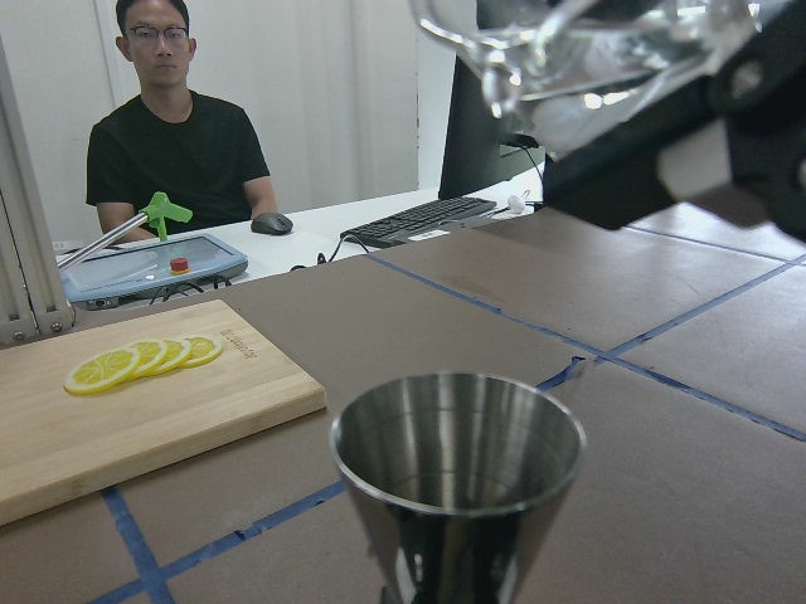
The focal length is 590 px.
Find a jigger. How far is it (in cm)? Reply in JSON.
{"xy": [457, 464], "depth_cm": 22.0}
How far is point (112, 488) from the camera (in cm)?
37.2
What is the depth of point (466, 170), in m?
0.993
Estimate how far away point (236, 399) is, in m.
0.437
